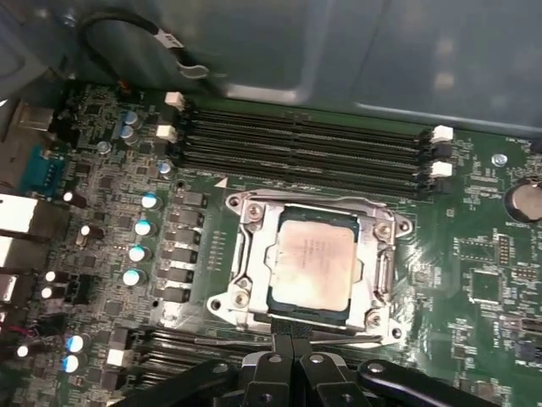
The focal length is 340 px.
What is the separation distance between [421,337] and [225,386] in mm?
118

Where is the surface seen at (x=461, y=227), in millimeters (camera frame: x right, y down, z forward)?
(106, 11, 185)

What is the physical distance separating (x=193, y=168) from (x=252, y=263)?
0.07 m

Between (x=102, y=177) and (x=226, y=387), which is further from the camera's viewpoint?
(x=102, y=177)

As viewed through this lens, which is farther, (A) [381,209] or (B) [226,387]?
(A) [381,209]

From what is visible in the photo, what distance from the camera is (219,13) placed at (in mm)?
145

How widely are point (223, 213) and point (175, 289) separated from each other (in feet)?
0.16

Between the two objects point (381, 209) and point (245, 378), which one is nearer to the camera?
point (245, 378)

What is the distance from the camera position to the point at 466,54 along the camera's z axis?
143mm

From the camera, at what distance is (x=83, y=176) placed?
0.639 feet

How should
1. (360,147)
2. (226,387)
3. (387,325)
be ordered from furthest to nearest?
(360,147), (387,325), (226,387)

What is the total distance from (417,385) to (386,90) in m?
0.14

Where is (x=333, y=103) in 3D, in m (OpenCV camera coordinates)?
(0.037, -0.061, 0.195)

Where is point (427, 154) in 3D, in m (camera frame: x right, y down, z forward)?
(0.086, -0.029, 0.182)

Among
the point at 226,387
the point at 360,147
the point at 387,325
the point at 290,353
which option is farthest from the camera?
the point at 360,147

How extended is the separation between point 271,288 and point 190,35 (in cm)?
13.2

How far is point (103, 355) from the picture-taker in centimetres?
17.2

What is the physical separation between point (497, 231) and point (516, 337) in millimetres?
55

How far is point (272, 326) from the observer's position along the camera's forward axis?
0.17m

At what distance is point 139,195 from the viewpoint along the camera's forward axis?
192 mm

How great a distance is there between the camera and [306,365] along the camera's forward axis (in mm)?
112

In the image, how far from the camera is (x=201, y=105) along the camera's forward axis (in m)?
0.20

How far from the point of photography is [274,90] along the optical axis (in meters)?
0.20
